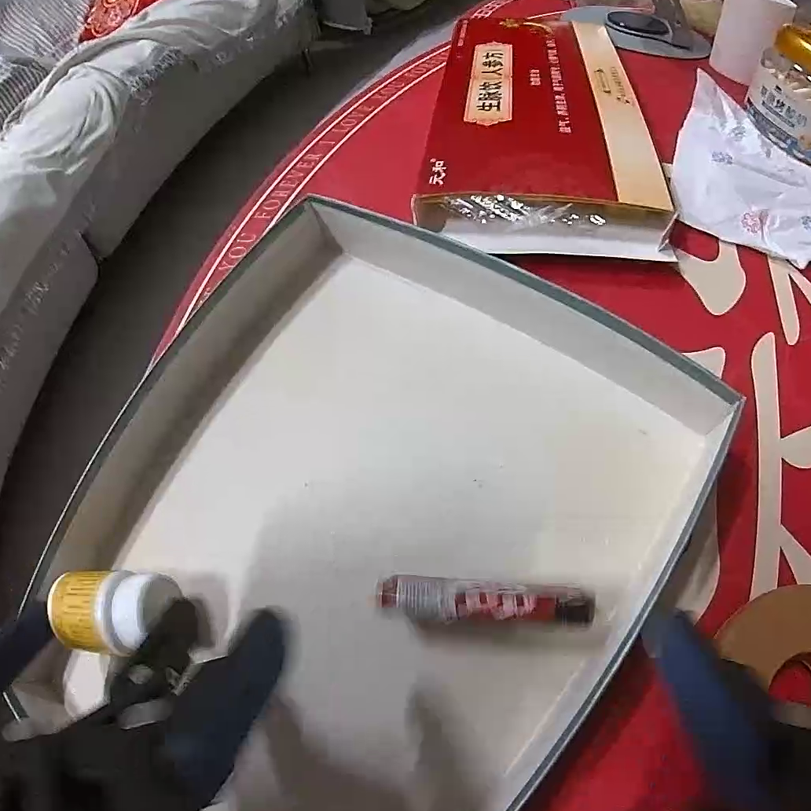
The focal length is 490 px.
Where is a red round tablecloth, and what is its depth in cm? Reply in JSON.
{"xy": [805, 382], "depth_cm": 18.7}
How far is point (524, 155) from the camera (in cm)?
20.5
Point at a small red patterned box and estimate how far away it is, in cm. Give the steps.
Position in the image: (487, 599)
Endpoints: (375, 597), (595, 611)
Span in pixels = sqrt((595 - 375)^2 + (611 - 597)^2) = 220 px
True span: about 7.7 cm
Distance = focal length * true span / span in pixels = 490 * 7.7 / 220 = 17.1 cm
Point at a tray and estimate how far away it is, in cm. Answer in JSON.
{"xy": [427, 465], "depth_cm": 18.3}
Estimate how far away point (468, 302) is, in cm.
20.1
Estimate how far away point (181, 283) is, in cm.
76.7
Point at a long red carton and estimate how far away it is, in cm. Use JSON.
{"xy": [546, 107], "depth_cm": 21.9}
